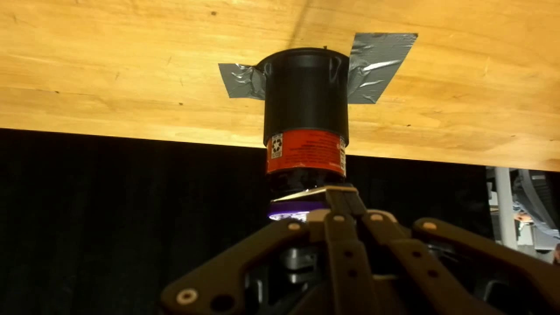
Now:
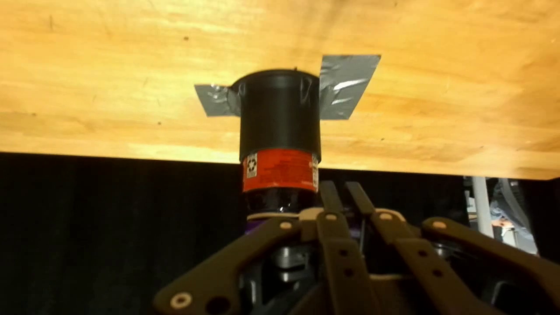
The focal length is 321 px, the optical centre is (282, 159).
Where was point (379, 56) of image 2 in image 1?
[415, 34]
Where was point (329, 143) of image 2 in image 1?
[353, 128]
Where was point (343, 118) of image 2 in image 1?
[370, 102]
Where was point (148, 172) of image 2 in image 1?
[166, 154]
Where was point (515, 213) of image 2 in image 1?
[535, 207]
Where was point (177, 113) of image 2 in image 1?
[199, 94]
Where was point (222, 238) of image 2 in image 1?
[239, 222]
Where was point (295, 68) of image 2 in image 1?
[324, 47]
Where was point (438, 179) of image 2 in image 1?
[459, 169]
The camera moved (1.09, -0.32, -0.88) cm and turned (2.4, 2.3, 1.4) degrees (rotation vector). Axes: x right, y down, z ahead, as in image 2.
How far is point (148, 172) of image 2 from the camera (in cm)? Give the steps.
In image 1: (166, 154)
Lens distortion: small
Corrected for the turn = (166, 154) rotated by (-2.4, -2.3, -1.4) degrees = (151, 171)
Shift in x = 151 - 148 = 3 px, too small to triangulate
Depth ≈ 69.3 cm
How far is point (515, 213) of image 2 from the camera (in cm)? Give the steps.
In image 1: (535, 207)
Lens distortion: small
Corrected for the turn = (535, 207) rotated by (-2.4, -2.3, -1.4) degrees = (518, 213)
Shift in x = 518 - 515 = 3 px, too small to triangulate
Depth ≈ 147.1 cm
